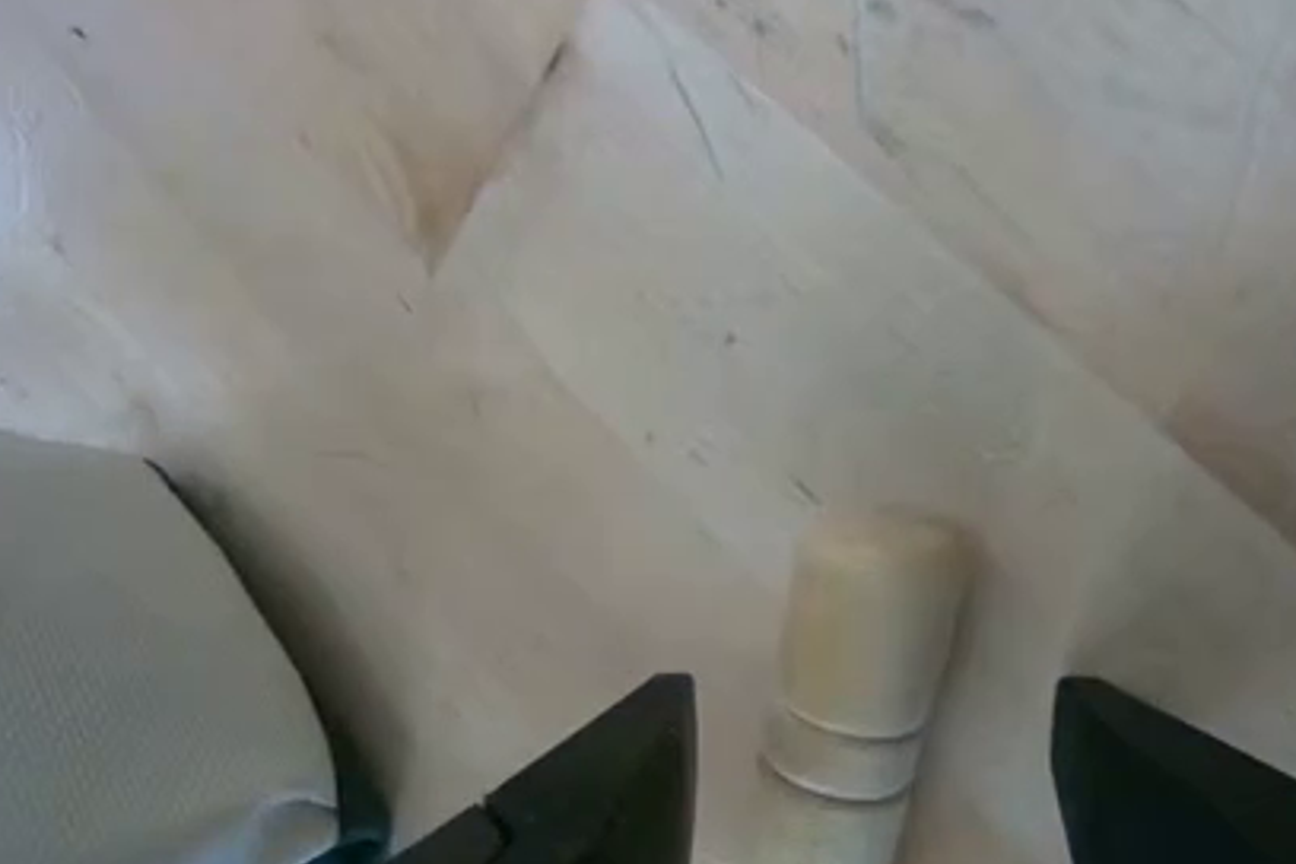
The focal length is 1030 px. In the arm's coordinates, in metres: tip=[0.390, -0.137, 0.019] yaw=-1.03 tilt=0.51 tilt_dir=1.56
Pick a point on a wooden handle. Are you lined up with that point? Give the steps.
Wooden handle: at (881, 567)
Where the gripper would land: (882, 719)
Error right in the image: about 0.002 m
Error up in the image: about 0.016 m
Image right, in the arm's axes = (cos(yaw), sin(yaw)) = (cos(-1.03), sin(-1.03)) = (0.515, -0.857)
Image up, in the arm's axes = (-sin(yaw), cos(yaw)) = (0.857, 0.515)
Move = error right * image right + error up * image up = 0.002 * (0.515, -0.857) + 0.016 * (0.857, 0.515) = (0.015, 0.007) m
New position = tip + move = (0.390, -0.137) + (0.015, 0.007) = (0.405, -0.130) m
Distance to move = sqrt(0.015^2 + 0.007^2) = 0.017 m
Lined up (within 0.02 m)? 0.017 < 0.02, so yes
